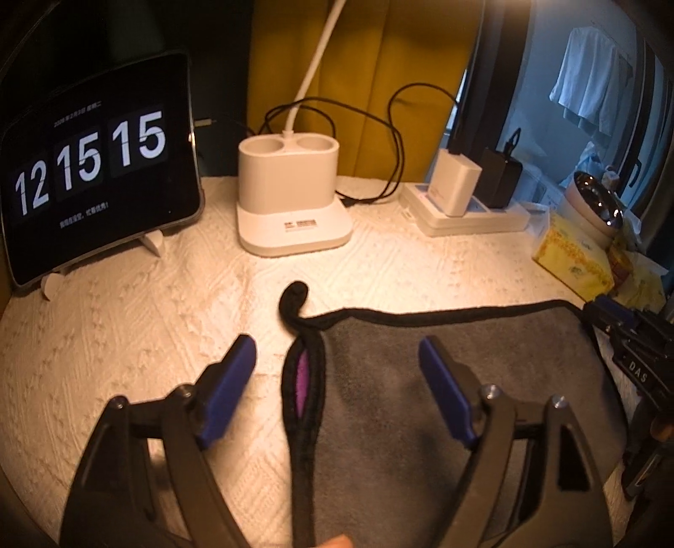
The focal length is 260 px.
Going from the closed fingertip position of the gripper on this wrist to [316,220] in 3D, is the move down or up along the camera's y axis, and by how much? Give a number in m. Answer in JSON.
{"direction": "up", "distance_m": 0.081}

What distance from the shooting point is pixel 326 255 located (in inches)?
8.43

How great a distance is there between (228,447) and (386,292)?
15.1 centimetres

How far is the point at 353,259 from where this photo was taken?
0.214 metres

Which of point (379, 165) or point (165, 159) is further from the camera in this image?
point (379, 165)

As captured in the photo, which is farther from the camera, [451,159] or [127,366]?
[451,159]

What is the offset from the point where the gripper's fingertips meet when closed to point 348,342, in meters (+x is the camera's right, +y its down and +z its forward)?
(0.008, 0.005, 0.013)

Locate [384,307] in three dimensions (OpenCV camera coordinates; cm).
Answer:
(3.6, 2.6, 18.3)

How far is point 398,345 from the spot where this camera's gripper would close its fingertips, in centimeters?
4.4

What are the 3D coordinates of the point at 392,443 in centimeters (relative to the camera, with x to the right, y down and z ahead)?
(2.9, 8.6, 10.7)

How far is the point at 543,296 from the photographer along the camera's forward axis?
20.9cm

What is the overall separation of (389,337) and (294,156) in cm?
15.9

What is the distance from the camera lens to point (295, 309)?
0.164 metres

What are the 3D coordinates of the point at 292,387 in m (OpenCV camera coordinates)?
(-0.023, 0.063, 0.130)

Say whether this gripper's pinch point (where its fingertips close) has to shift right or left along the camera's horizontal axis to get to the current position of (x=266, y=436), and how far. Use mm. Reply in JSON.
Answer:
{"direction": "left", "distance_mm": 36}

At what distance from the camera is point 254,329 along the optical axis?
15.7 centimetres

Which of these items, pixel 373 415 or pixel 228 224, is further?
pixel 228 224

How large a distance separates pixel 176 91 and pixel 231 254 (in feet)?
0.555

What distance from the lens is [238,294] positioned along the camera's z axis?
174mm

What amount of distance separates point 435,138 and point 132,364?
35.6cm

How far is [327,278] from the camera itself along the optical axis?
19.6 centimetres

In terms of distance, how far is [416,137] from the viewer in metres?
0.256

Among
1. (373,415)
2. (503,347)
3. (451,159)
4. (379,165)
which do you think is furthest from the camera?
(379,165)

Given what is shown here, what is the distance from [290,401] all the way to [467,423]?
9.2 centimetres

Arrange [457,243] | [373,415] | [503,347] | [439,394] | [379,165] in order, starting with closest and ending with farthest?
[439,394], [373,415], [503,347], [457,243], [379,165]

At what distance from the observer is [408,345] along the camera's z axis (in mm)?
151

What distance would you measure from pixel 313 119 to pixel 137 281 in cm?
22.3
